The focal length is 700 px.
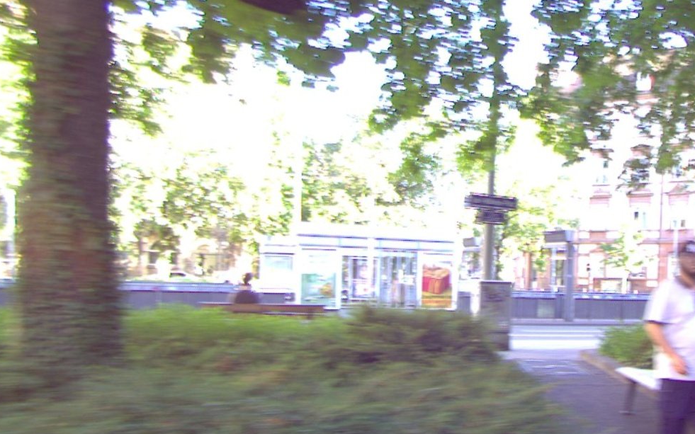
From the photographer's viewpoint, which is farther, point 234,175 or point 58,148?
point 234,175

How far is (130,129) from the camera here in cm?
1186

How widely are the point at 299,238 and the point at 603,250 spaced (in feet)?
129

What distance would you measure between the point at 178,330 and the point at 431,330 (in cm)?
337

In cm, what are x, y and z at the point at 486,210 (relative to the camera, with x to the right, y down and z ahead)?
(278, -14, 1373)

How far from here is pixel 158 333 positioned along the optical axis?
26.9ft

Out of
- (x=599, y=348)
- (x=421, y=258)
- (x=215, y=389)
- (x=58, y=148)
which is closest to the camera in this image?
(x=215, y=389)

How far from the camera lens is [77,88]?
584 centimetres

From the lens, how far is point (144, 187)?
38.2 m

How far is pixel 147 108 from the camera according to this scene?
11.5 metres

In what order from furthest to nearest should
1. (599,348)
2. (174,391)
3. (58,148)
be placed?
(599,348), (58,148), (174,391)

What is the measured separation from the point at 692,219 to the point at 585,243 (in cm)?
883

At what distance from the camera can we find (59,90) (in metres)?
5.77

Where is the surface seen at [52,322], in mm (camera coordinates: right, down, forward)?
(-2212, 791, 5705)

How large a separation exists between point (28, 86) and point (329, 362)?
3.38m

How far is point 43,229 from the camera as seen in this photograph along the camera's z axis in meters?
5.68

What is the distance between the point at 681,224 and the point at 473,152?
46.9 m

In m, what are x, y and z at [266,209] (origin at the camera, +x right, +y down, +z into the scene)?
(-4.62, -0.37, 42.63)

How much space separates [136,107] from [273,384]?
7205mm

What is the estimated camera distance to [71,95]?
580cm

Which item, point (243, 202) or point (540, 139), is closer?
point (540, 139)

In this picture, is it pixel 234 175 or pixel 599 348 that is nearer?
pixel 599 348

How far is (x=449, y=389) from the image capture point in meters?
4.44
